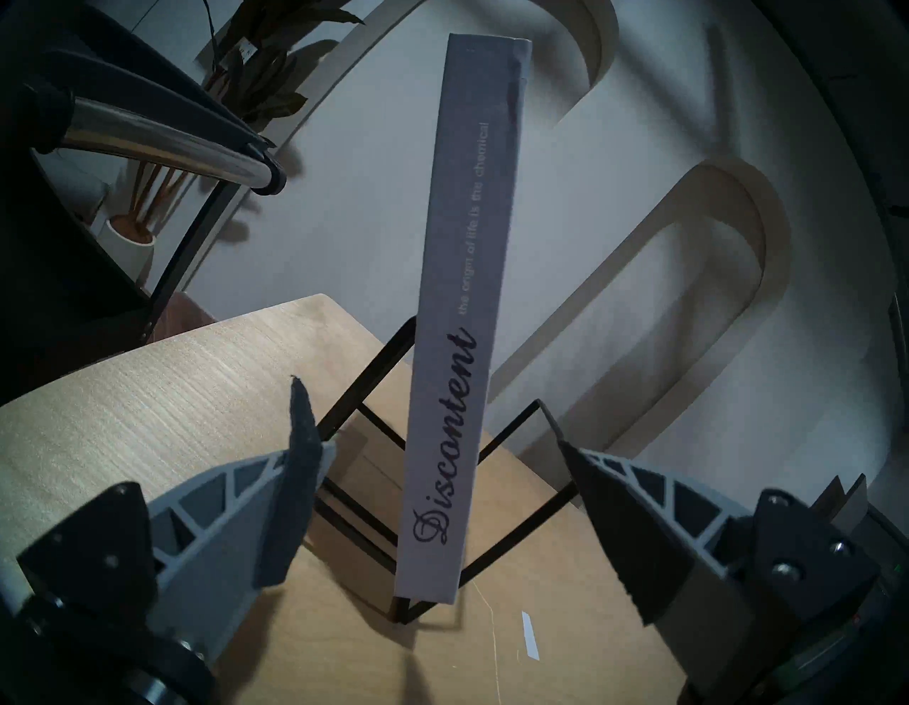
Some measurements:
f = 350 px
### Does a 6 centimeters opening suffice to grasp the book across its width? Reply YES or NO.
YES

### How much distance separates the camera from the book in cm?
around 12.3 centimeters

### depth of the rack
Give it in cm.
around 16.1 centimeters

